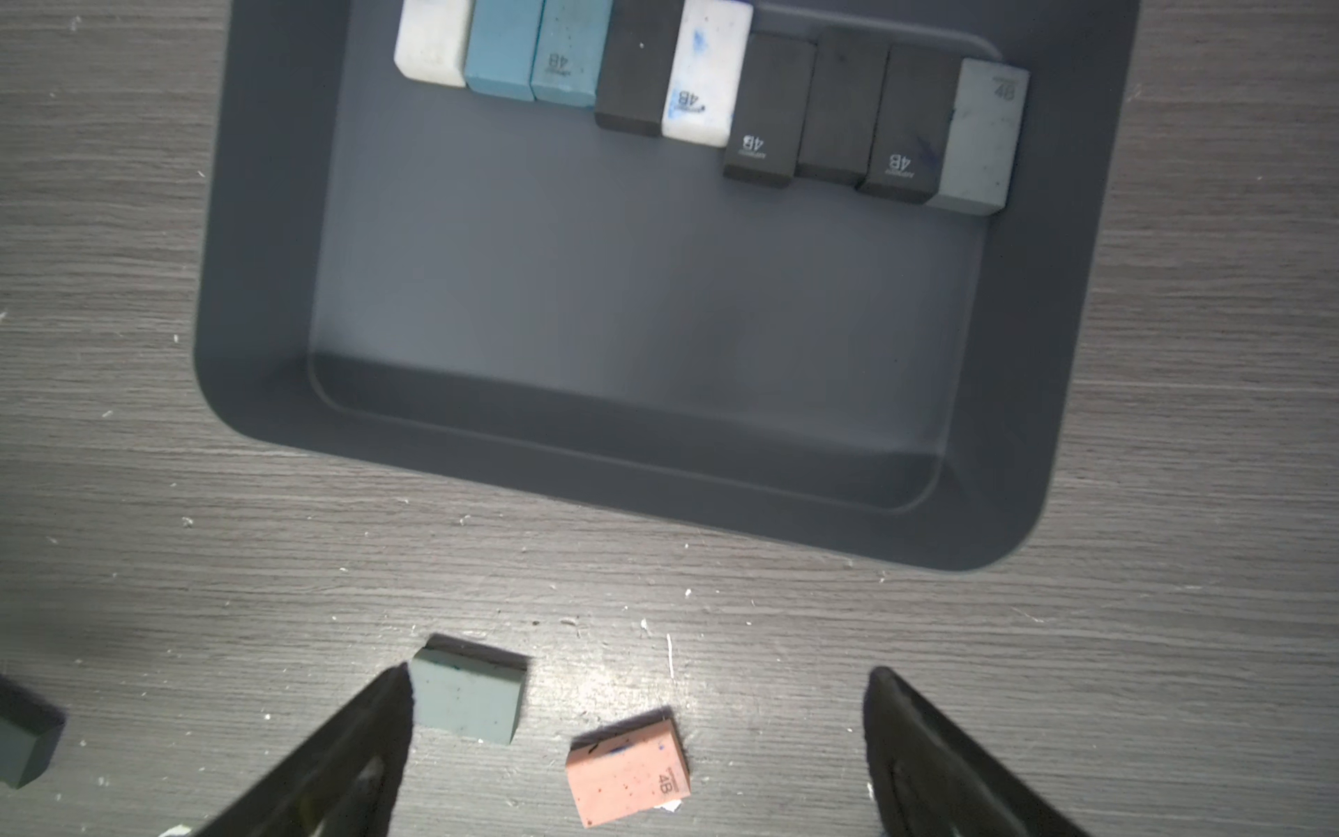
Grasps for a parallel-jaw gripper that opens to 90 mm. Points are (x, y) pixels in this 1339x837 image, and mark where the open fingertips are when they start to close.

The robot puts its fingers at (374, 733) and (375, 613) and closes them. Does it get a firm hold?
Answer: No

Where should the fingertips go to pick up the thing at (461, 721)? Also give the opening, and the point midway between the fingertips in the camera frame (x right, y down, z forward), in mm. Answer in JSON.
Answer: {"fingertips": [[466, 751], [478, 631]], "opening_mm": 48, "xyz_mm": [-72, 103, 192]}

